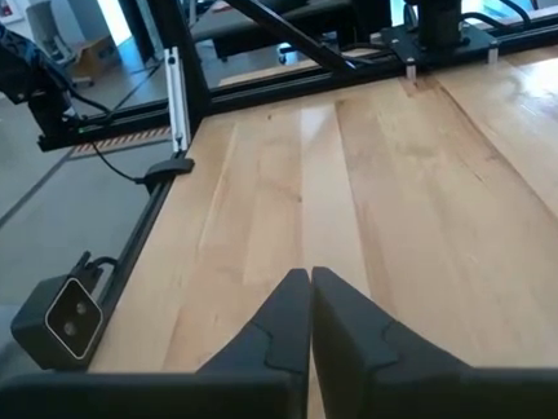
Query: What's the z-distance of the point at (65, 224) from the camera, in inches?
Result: about 87.4in
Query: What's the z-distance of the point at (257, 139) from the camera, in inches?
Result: about 20.8in
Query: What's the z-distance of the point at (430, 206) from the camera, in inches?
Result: about 13.6in
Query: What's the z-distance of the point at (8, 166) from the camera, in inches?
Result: about 127.5in
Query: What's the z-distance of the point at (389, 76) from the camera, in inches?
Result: about 23.6in
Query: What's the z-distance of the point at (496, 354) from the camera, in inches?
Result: about 8.9in
